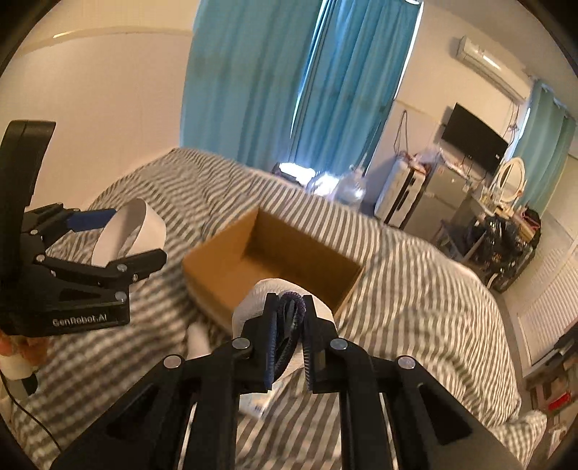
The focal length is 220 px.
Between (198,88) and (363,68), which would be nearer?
(198,88)

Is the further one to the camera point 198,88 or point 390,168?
point 390,168

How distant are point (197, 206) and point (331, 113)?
208.6 centimetres

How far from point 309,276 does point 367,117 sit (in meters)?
2.153

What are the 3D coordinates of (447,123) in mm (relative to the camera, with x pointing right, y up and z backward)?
(1549, 1167, -1537)

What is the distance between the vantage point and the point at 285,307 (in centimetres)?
10.1

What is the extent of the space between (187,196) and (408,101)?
219.5 centimetres

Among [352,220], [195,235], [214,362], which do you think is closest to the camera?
[214,362]

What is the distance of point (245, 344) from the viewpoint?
7.3 centimetres

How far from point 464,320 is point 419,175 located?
1.653 metres

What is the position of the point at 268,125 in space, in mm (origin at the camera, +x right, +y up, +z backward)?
(-177, 1022, -1749)

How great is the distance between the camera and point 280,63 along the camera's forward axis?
1.355 meters

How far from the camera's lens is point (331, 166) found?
2.348 metres

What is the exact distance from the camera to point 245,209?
1.813 ft

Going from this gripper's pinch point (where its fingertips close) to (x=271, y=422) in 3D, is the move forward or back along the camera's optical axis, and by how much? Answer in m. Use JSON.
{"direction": "forward", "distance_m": 0.089}

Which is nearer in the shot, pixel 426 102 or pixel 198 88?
pixel 198 88

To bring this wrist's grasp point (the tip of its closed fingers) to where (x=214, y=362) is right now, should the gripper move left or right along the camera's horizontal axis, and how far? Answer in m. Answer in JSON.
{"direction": "left", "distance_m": 0.025}

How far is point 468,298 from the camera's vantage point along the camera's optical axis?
0.366 m

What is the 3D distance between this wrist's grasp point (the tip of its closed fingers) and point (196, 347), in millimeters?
228

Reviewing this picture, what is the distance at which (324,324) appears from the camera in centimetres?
8.7

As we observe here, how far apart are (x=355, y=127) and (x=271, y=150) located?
908 millimetres

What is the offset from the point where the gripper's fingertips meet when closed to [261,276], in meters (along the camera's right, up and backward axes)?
(-0.056, -0.028, -0.300)

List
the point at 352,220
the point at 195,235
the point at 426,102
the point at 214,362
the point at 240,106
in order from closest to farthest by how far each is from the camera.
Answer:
the point at 214,362
the point at 195,235
the point at 352,220
the point at 240,106
the point at 426,102

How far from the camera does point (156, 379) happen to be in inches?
1.99

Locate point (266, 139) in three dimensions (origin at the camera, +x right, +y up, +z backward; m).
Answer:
(-0.206, 0.922, -1.821)

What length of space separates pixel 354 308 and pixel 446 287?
8.62 inches

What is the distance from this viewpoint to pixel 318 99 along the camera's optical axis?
198.1cm
